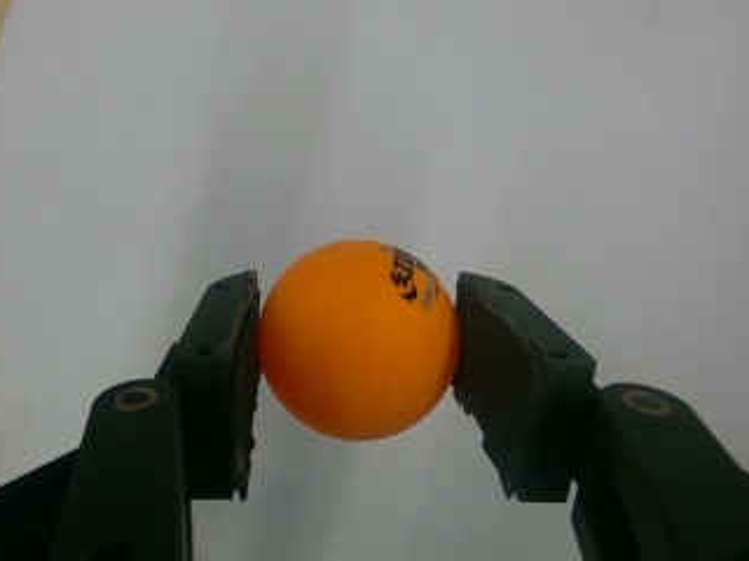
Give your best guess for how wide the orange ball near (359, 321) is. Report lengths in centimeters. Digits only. 3.4
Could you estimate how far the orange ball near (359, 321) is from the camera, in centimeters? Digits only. 8.0
